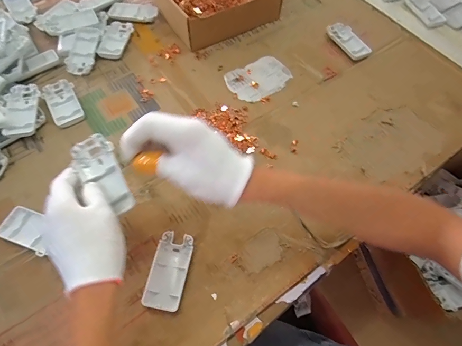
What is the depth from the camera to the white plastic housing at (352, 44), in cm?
61.9
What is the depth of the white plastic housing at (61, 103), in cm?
53.1
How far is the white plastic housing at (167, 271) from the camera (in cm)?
41.1
